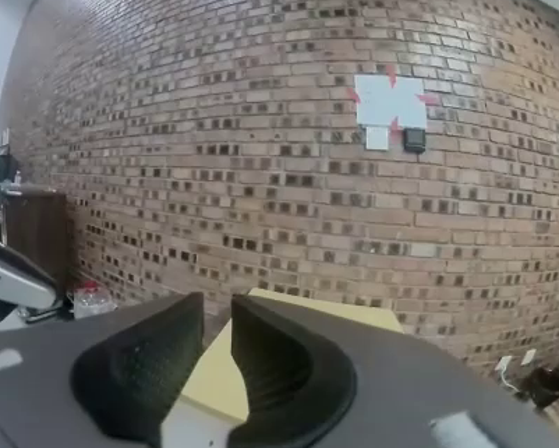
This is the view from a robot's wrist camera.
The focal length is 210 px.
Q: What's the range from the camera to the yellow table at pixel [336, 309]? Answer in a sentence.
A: The distance from the camera to the yellow table at pixel [336, 309] comes out to 881 millimetres.
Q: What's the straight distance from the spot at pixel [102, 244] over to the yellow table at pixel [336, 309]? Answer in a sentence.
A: Between the spot at pixel [102, 244] and the yellow table at pixel [336, 309], the distance is 1435 millimetres.
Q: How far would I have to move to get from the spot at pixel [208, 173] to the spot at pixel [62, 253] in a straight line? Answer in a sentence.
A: The vector from the spot at pixel [208, 173] to the spot at pixel [62, 253] has a length of 1296 millimetres.
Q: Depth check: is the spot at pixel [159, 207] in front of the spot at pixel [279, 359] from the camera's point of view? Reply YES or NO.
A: NO
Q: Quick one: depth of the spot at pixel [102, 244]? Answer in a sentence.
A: The distance from the camera to the spot at pixel [102, 244] is 1100 millimetres.
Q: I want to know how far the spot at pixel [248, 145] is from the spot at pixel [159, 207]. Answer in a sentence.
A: The estimated distance from the spot at pixel [159, 207] to the spot at pixel [248, 145] is 578 millimetres.
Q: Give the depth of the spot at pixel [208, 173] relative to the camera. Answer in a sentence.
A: From where the picture was taken, the spot at pixel [208, 173] is about 919 millimetres away.
